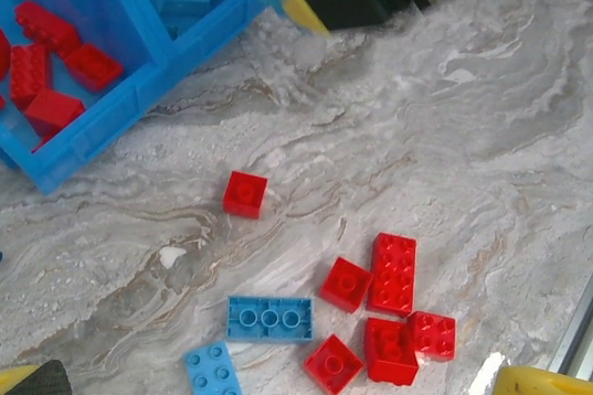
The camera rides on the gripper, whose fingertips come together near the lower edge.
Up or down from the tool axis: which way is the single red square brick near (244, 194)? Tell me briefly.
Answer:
The gripper should go down.
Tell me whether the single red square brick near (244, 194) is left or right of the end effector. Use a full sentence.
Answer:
The side of the gripper that the single red square brick near (244, 194) is on is the left.
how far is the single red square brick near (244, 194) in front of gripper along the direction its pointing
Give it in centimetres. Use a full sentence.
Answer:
In the gripper's forward direction, the gap from the tips to the single red square brick near (244, 194) measures 27.5 cm.
